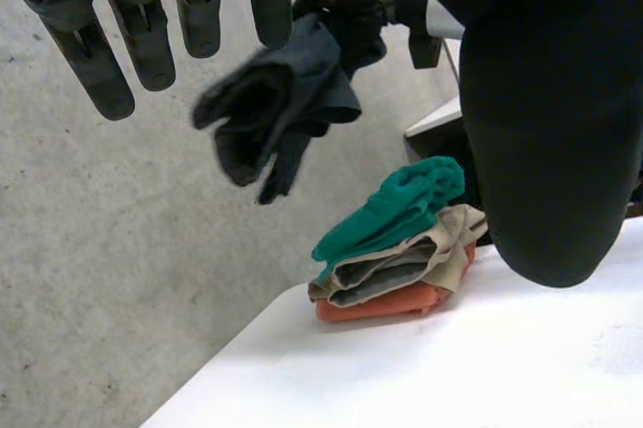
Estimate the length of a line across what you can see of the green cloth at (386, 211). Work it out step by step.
Actual size ~ 23.2 cm
Opposite edges: (315, 248), (462, 174)
Apparent size = sqrt((462 - 315)**2 + (248 - 174)**2) = 165 px
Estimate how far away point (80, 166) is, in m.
0.674
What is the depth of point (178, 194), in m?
0.808
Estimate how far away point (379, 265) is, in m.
0.578
